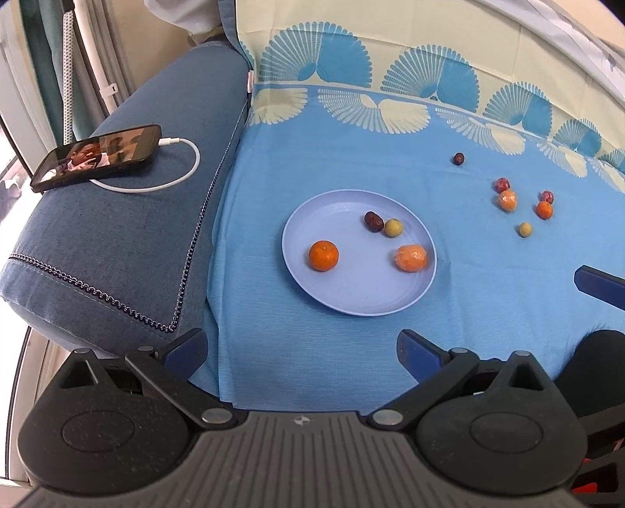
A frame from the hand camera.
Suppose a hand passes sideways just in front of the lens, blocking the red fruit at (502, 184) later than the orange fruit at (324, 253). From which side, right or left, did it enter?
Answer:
left
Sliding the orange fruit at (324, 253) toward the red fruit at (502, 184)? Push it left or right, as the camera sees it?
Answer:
right
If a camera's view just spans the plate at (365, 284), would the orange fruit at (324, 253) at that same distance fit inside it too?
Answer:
yes
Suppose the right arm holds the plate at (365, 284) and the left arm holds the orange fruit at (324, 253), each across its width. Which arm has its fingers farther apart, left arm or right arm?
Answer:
right arm
